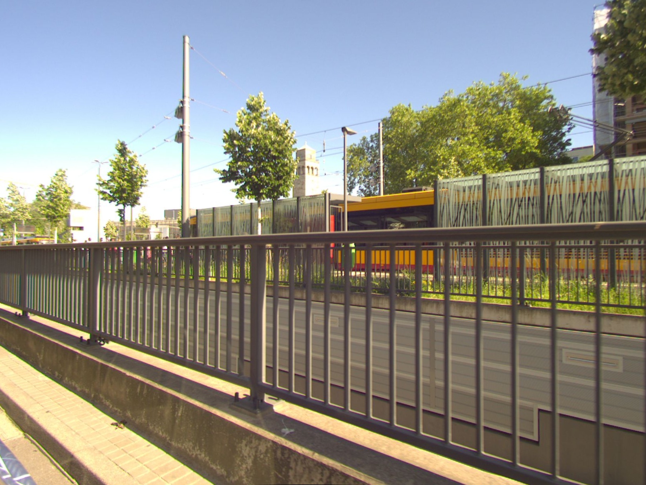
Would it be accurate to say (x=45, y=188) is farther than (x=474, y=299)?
Yes

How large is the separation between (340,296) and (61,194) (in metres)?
23.7

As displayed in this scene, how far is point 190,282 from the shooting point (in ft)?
42.0

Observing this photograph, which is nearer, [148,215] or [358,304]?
[358,304]

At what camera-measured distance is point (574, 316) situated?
243 inches

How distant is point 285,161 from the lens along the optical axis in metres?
12.4

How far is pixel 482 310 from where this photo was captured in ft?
23.0

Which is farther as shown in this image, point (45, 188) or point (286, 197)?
point (45, 188)

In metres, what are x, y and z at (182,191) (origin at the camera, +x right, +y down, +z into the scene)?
(-5.70, -2.01, 16.12)

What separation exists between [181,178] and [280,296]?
848 cm

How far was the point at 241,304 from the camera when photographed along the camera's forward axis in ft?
36.2

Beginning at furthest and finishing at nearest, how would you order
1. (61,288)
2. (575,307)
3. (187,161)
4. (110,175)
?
1. (110,175)
2. (187,161)
3. (575,307)
4. (61,288)

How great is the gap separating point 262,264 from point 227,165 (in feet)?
10.4

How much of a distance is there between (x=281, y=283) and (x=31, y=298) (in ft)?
21.4

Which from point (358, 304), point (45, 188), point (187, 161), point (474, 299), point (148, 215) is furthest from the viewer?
point (148, 215)

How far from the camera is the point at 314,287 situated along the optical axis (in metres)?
10.2

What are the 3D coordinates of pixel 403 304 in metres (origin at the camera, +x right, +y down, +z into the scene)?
(1.57, 1.19, 8.01)

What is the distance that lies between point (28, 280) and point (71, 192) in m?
24.7

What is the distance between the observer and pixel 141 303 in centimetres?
1469

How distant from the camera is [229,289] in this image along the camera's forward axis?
37.7ft

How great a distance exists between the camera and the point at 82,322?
1834cm

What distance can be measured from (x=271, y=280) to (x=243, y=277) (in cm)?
100

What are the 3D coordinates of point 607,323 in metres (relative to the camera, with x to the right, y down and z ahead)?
(4.11, 1.14, 5.99)
